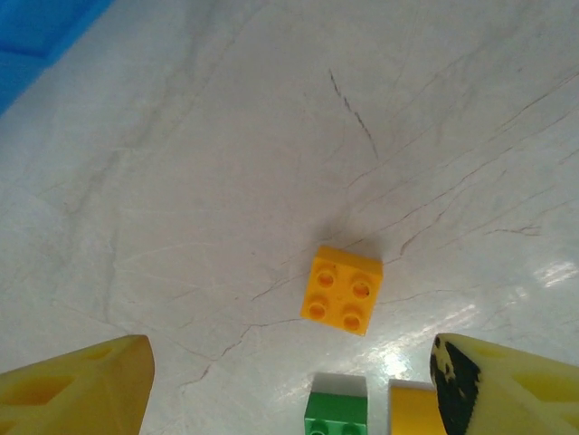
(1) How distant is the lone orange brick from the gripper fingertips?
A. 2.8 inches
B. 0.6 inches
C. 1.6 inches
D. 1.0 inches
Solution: A
